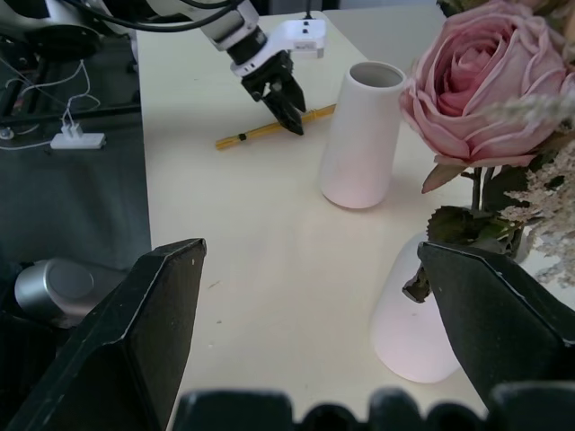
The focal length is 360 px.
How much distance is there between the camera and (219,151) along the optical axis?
1.501 feet

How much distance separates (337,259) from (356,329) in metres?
0.075

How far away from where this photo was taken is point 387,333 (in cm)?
25.9

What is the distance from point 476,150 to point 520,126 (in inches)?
0.54

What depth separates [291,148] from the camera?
1.528ft

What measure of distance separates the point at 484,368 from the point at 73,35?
1.475 ft

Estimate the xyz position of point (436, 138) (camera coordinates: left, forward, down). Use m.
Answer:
(-0.053, 0.122, -0.027)

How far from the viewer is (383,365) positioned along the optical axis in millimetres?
285

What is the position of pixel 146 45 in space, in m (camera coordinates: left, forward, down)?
(0.248, 0.640, -0.310)

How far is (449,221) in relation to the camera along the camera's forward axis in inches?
5.74

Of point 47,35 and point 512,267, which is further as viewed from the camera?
point 47,35

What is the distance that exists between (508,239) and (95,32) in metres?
0.425

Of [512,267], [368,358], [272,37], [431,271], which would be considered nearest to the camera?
[512,267]

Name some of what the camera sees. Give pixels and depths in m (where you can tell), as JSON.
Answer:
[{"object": "pink rose", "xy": [477, 86], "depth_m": 0.114}, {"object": "rounded vase", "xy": [409, 313]}, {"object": "table", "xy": [269, 251], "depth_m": 0.359}, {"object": "cone vase", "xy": [363, 136], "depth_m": 0.322}]

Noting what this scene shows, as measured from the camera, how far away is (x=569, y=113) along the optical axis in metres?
0.105

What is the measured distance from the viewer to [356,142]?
0.328 metres

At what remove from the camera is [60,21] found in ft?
1.141

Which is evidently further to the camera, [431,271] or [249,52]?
[249,52]
